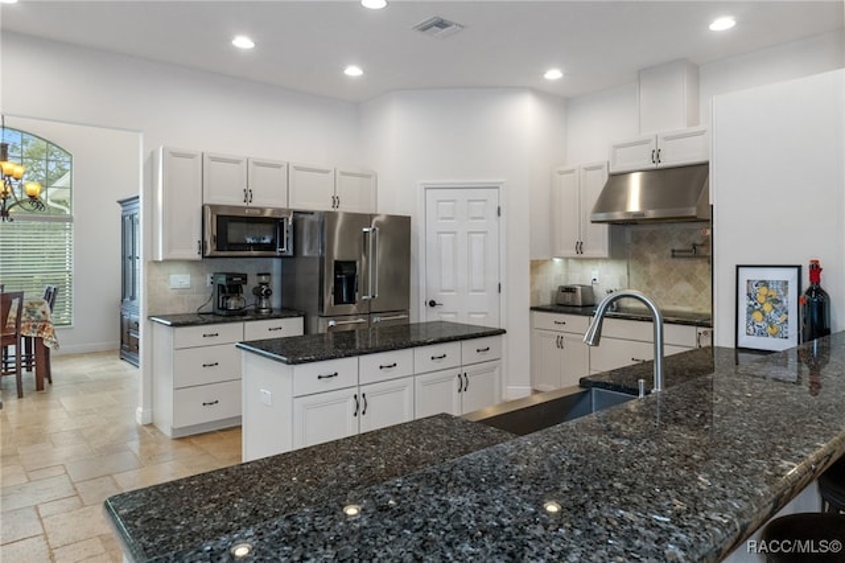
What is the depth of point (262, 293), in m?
4.875
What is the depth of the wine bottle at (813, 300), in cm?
257.4
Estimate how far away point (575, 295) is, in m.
5.387
